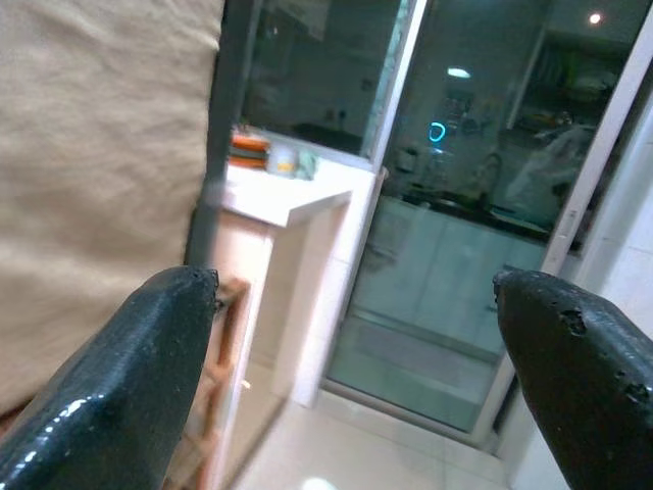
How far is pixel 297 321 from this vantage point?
1039 mm

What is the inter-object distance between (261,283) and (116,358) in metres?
0.69

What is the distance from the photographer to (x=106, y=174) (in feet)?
1.18

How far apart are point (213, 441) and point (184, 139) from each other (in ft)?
2.02

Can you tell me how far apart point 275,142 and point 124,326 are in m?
0.97

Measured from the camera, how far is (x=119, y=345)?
0.207 feet

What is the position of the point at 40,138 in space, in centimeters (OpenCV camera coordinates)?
(-20.8, -7.4, 29.5)

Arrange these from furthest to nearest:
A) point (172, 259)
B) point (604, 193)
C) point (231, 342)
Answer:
point (604, 193) > point (231, 342) > point (172, 259)

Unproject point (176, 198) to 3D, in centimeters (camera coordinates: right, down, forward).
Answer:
(-17.4, -4.9, 47.0)

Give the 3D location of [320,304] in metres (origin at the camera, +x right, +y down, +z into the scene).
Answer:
(-0.022, 0.176, 1.151)

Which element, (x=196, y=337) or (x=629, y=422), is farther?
(x=196, y=337)

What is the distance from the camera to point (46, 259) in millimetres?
329

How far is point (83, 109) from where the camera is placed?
32.2cm

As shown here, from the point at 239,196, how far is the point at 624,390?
0.68 metres

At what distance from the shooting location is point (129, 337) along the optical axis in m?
0.07

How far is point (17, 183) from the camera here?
289 millimetres

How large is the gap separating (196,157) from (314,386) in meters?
0.90

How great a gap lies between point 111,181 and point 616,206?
3.578 ft

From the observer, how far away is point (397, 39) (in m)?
1.08

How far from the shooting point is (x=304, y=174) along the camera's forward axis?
1.04 meters

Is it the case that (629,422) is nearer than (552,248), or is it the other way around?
(629,422)

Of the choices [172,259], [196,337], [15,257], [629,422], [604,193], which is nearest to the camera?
[629,422]

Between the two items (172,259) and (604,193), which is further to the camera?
(604,193)
